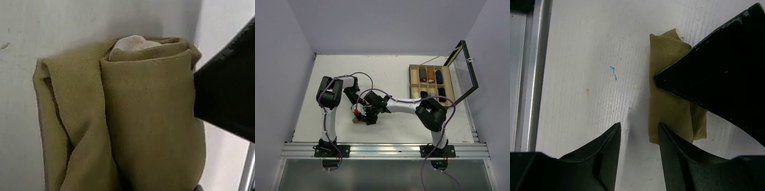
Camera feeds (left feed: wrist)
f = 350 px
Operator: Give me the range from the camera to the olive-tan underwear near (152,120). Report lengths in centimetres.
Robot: 10.8
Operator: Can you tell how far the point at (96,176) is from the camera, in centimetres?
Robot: 11.0
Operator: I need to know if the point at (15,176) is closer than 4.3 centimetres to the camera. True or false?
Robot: false
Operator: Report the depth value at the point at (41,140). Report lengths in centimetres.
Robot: 11.1
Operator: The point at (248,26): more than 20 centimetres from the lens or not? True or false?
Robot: false
